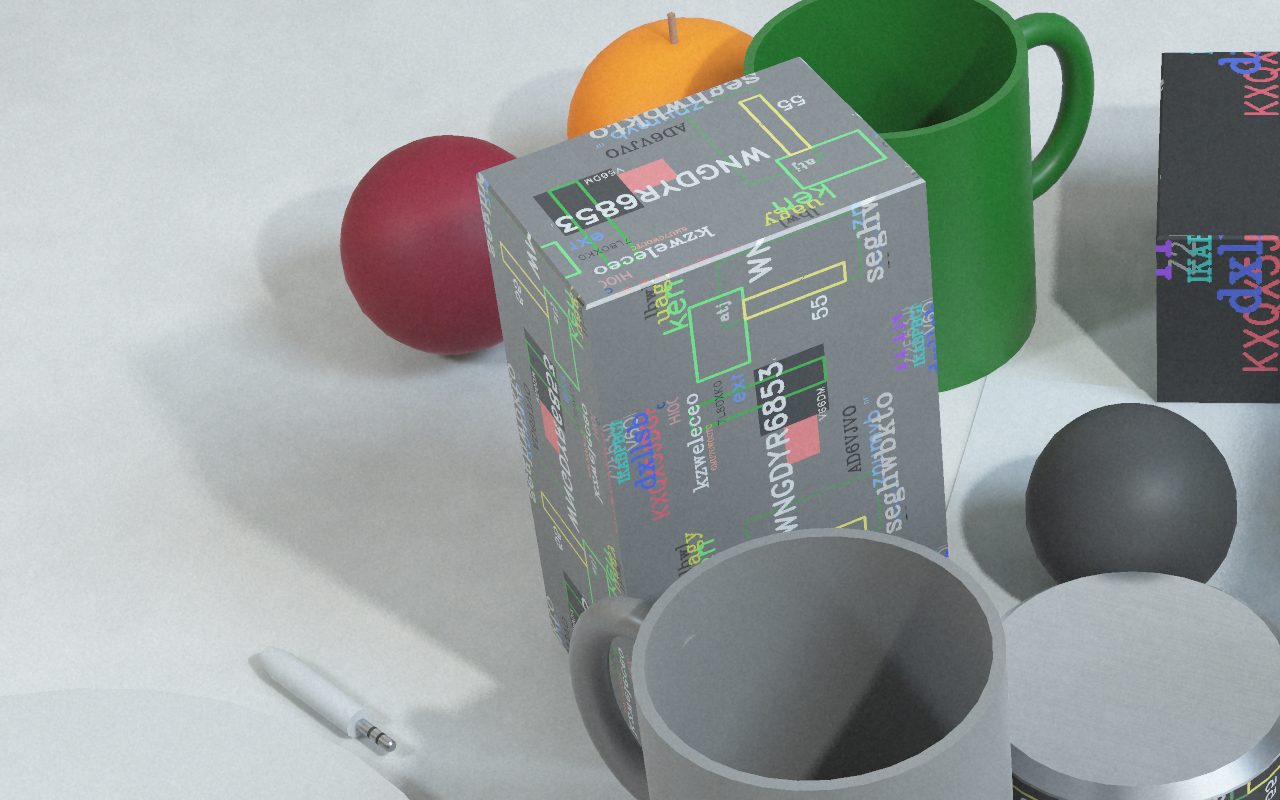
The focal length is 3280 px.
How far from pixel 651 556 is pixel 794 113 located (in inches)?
4.58

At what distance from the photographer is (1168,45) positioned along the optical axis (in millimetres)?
1106

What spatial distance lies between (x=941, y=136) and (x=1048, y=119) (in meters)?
0.168

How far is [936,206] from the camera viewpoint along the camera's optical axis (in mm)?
935

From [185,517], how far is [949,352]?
0.231 metres

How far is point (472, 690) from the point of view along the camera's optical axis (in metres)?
0.901

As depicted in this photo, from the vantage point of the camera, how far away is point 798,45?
982 mm

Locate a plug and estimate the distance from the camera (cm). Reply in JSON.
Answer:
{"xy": [322, 696], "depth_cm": 89.4}

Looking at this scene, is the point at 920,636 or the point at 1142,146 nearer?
the point at 920,636

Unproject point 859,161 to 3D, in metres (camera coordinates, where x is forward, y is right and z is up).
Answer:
(0.801, 0.054, 0.058)

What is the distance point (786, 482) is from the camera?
0.828 metres

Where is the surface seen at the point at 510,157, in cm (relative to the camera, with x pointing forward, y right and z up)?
(99.5, -3.9, 7.4)

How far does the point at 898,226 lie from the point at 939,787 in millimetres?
146

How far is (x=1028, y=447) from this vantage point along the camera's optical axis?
95.4 cm

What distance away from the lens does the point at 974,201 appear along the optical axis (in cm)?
94.1

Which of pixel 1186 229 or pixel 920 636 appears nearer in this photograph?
pixel 920 636

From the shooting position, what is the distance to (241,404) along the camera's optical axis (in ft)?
3.311
